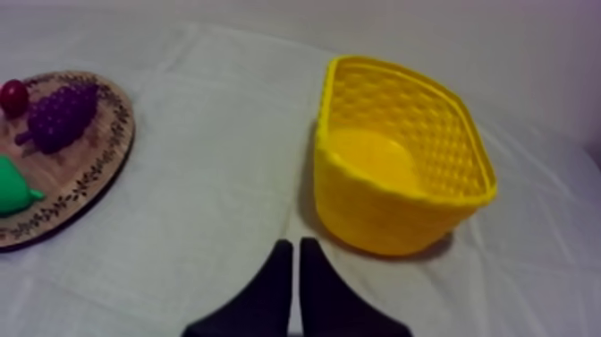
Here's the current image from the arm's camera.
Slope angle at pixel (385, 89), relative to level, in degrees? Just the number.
86
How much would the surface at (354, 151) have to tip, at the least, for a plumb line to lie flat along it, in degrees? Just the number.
89
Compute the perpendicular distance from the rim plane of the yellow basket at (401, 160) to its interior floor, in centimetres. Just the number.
10.5
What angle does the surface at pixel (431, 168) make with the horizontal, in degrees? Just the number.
72
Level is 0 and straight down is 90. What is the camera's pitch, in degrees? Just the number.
45
